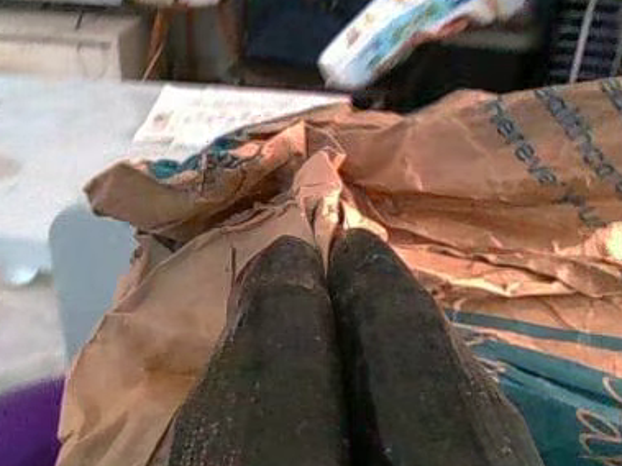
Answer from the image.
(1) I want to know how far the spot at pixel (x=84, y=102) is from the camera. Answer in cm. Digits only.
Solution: 106.4
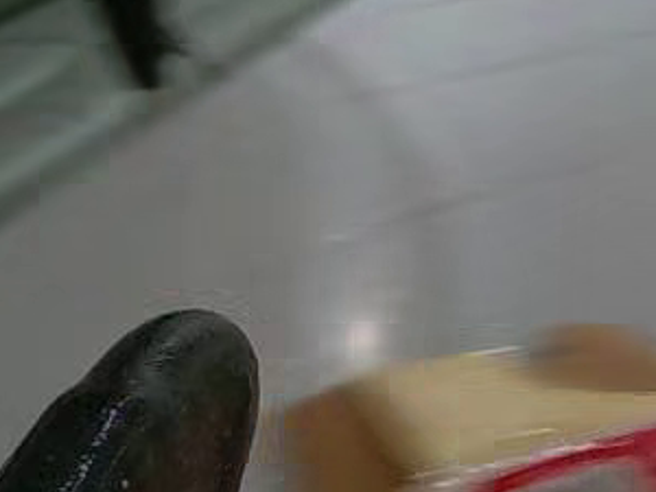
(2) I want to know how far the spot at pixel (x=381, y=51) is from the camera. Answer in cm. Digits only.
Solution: 46.9
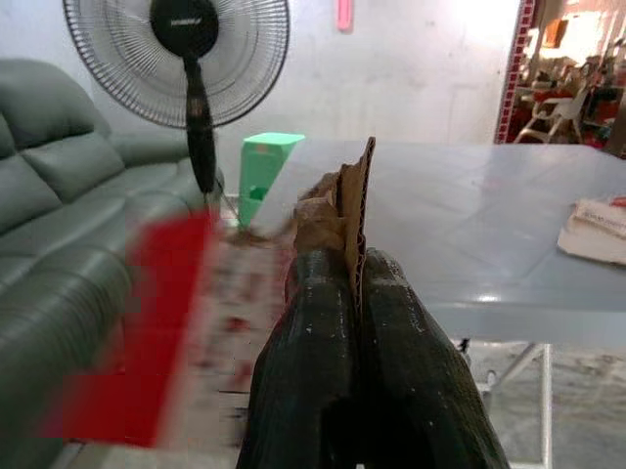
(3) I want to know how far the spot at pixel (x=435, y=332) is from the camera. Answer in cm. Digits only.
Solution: 6.5
